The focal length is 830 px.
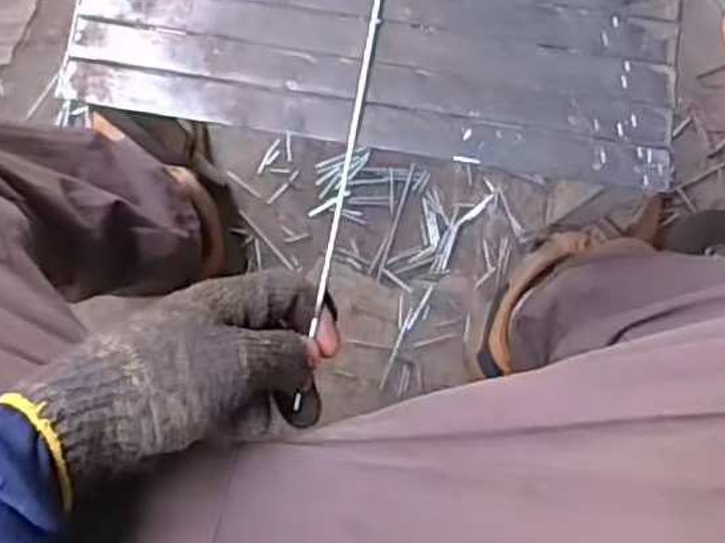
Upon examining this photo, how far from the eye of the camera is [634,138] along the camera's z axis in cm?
45.7

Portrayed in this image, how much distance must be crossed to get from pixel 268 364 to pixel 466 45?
21.2 cm

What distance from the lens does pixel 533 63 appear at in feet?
1.521

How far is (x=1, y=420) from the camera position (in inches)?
13.62

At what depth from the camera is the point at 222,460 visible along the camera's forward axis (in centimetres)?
41.7

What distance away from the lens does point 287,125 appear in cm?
46.0

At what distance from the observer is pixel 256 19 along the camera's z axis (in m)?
0.465

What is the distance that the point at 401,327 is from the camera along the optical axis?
839mm

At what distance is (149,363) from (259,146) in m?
0.531

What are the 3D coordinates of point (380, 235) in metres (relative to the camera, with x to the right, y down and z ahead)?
(0.018, -0.041, 0.851)

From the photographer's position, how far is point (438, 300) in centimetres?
84.2

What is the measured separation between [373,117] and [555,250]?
33.9 centimetres

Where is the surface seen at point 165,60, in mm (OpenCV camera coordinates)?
(-114, -123, 465)

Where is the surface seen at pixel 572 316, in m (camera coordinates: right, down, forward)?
(0.163, 0.031, 0.652)

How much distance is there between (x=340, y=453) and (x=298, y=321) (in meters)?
0.073

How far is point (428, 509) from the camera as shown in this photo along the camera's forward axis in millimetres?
384
